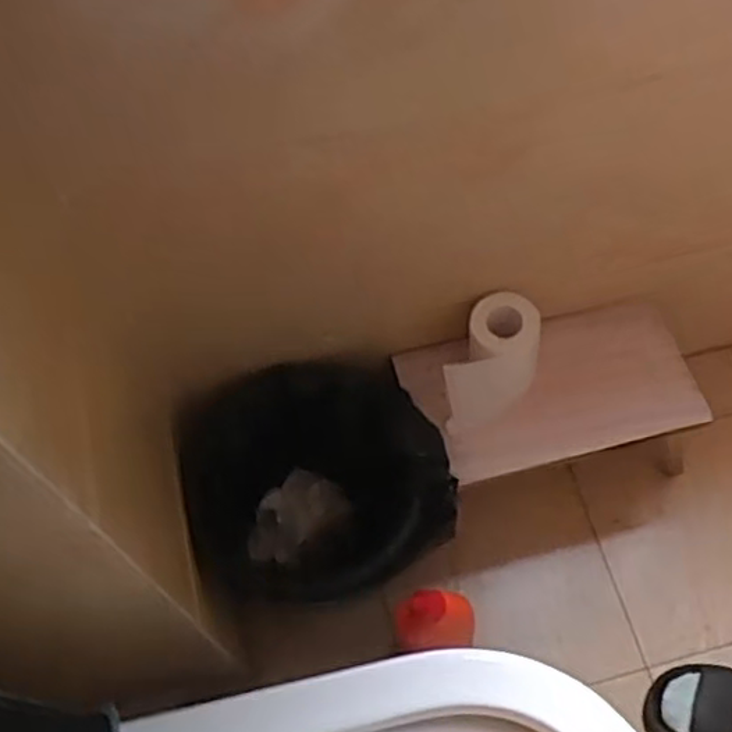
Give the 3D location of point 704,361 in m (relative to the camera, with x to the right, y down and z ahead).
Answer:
(0.520, -0.008, 1.280)

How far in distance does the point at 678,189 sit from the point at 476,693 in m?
0.58

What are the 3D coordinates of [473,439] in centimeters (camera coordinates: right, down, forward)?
(12.9, 8.7, 100.6)

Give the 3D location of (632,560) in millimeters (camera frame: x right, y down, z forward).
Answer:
(369, 268, 1157)

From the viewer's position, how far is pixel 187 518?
95.3cm

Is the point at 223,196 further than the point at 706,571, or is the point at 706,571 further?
the point at 706,571

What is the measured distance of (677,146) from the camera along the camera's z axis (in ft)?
2.84

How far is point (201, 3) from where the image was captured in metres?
0.64

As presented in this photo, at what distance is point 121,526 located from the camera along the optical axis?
35.51 inches

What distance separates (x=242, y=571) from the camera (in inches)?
37.87

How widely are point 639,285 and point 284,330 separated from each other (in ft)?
1.50

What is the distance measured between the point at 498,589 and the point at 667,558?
0.797 ft

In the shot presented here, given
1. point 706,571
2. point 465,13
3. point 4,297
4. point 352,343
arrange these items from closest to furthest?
1. point 465,13
2. point 4,297
3. point 352,343
4. point 706,571

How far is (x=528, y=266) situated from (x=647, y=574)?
1.541 feet

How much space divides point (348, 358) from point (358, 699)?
0.45 meters

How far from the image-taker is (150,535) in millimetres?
907

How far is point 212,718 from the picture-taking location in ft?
2.32

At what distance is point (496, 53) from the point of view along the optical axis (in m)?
0.70

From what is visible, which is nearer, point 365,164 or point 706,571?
point 365,164

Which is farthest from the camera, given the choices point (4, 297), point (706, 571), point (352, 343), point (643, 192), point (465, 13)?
point (706, 571)

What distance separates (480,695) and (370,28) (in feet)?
1.78

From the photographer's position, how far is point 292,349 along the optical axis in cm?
101.2
